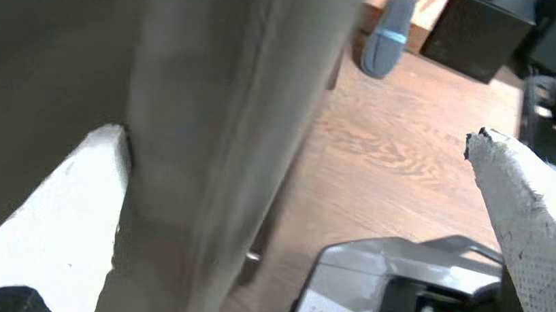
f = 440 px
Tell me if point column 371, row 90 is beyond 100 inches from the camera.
No.
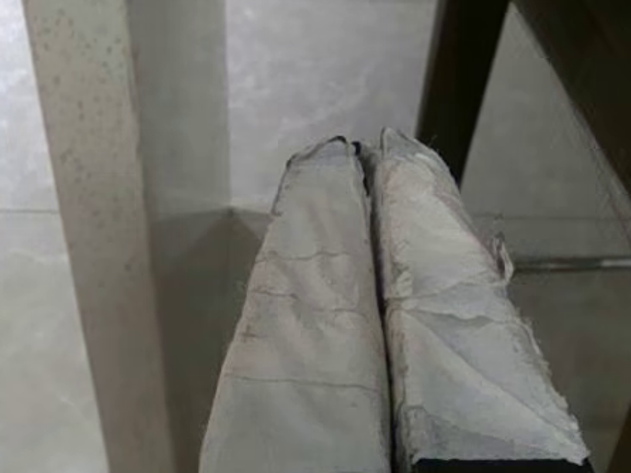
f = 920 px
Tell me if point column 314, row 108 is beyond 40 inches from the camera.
Yes.
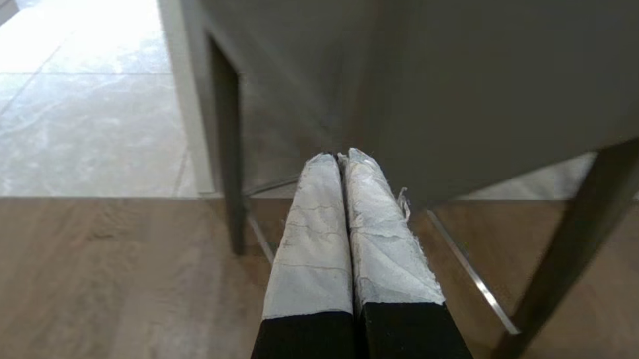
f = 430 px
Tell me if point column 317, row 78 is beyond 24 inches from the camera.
No.
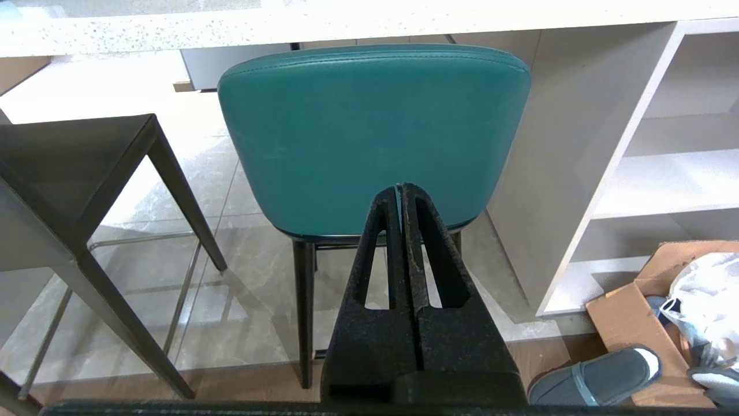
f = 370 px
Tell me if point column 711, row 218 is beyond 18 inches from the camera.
Yes.
